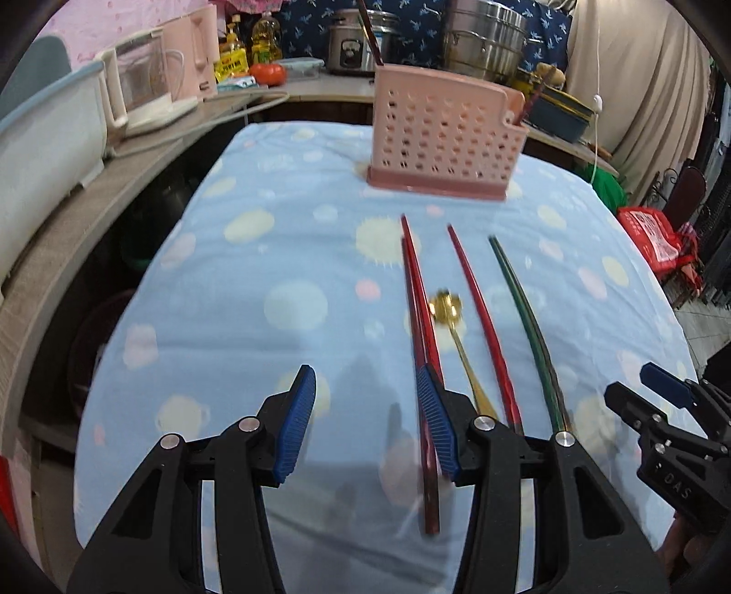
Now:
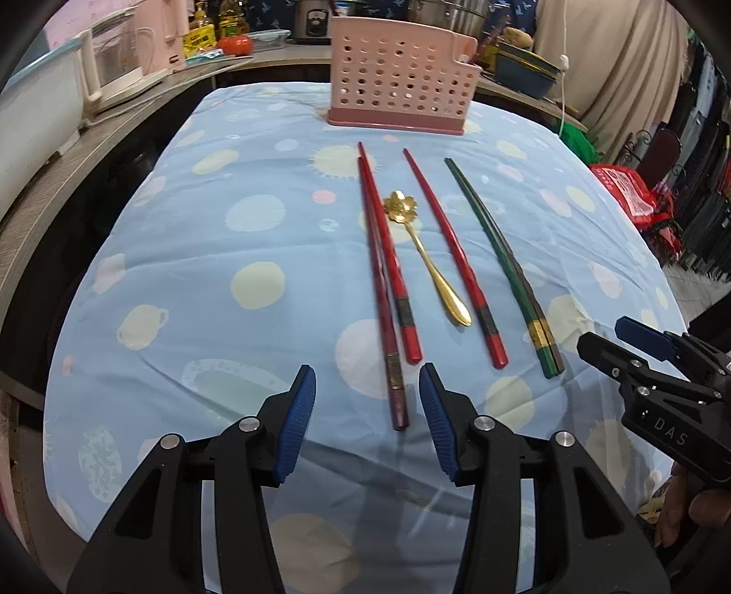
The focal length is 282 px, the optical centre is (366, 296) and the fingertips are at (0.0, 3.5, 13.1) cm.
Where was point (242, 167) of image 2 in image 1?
[279, 240]
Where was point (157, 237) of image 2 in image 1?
[189, 319]
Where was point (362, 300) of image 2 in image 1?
[406, 417]
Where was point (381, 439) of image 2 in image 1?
[415, 542]
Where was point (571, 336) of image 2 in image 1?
[591, 437]
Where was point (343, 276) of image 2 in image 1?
[388, 392]
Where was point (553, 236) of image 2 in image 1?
[588, 328]
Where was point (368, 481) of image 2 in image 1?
[400, 573]
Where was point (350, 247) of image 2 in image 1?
[395, 357]
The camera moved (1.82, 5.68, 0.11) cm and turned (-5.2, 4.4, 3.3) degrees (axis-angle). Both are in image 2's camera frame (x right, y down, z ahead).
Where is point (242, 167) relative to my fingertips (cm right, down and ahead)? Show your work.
Same point in image 1: (279, 240)
Lens distortion: too large to triangulate
Depth by eye ~ 23.9 cm
Right of the camera ~ -12.3 cm
Down from the camera ~ -12.7 cm
Offset = (right, down, depth) - fingertips = (-12.3, -12.7, 23.9) - (0.0, 3.5, 13.1) = (-12.3, -16.2, 10.8) cm
Between the fingers? no
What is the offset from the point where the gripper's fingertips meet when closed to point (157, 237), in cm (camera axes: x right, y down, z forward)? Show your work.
Same point in image 1: (189, 319)
Lens distortion: too large to triangulate
Depth by eye ~ 18.2 cm
Right of the camera ~ -17.2 cm
Down from the camera ~ -4.8 cm
Offset = (right, down, depth) - fingertips = (-17.2, -4.8, 18.2) - (0.0, 3.5, 13.1) = (-17.2, -8.3, 5.1) cm
Between the fingers? no
